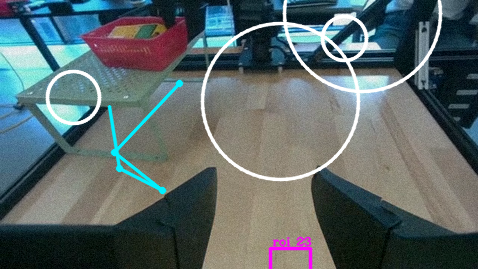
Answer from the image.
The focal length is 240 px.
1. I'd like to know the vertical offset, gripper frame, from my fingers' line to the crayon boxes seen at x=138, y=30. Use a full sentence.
Seen from the wrist camera, the crayon boxes seen at x=138, y=30 sits off the gripper axis vertically, at 8.6 centimeters up.
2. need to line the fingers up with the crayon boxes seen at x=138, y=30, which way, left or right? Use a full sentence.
To line up with the crayon boxes seen at x=138, y=30, the gripper must shift left.
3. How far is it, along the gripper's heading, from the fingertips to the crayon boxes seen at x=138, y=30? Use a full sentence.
Along the tool axis, the crayon boxes seen at x=138, y=30 sits beyond the tool tip by 34.1 centimeters.
